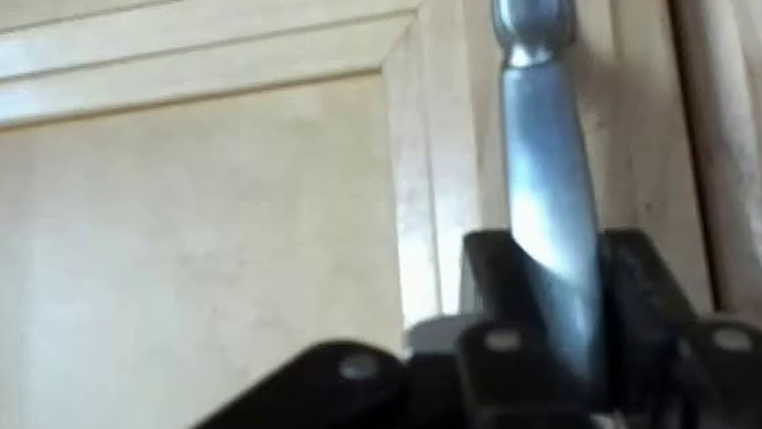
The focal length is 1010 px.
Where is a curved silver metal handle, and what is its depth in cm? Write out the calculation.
Location: (553, 215)
Edges: (506, 173), (588, 164)
Apparent size = √((588 - 506)² + (173 - 164)²) = 82 px
Real size ≈ 1.4 cm
Distance from the camera = focal length · real size / apparent size = 1010 · 1.4 / 82 = 17.2 cm
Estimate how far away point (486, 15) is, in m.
0.20
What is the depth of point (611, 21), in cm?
19.6
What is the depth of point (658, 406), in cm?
14.0
